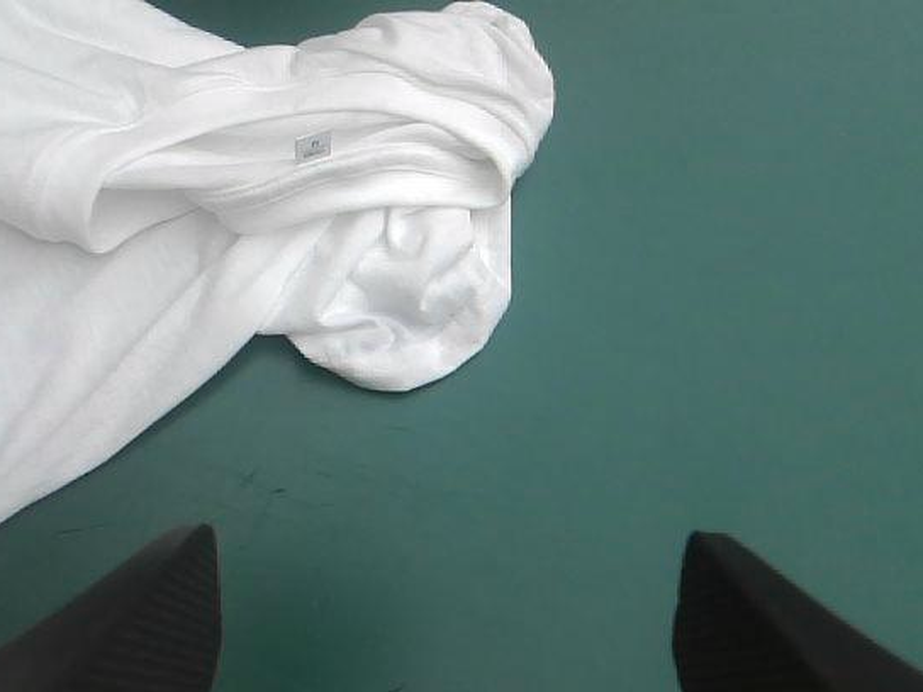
Along the gripper's own axes, the collar @ (314, 145) is offset from the fingertips by 2 in left, 1 in up and 10 in forward.
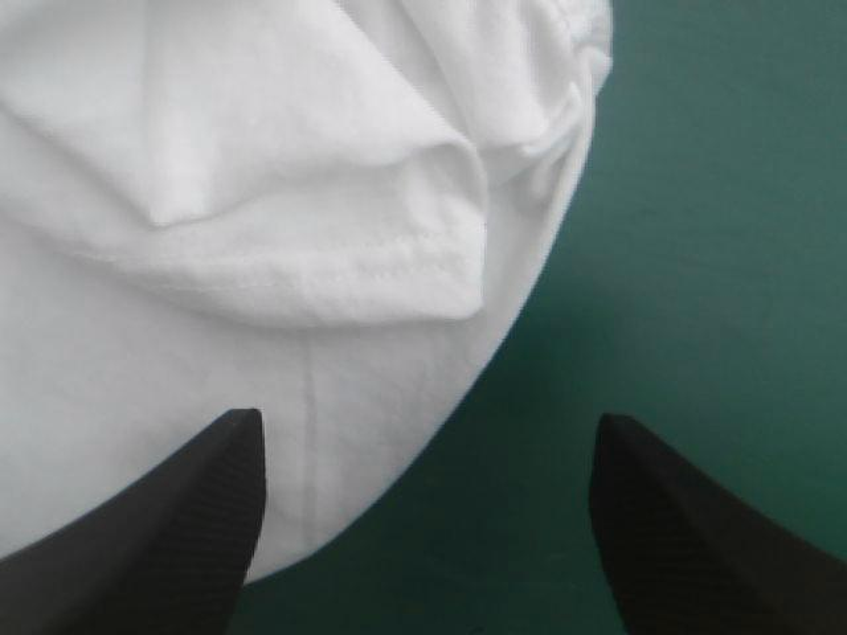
Along the gripper's own axes, the white T-shirt @ (264, 197) is offset from the fingertips by 1 in left, 2 in up and 1 in forward.
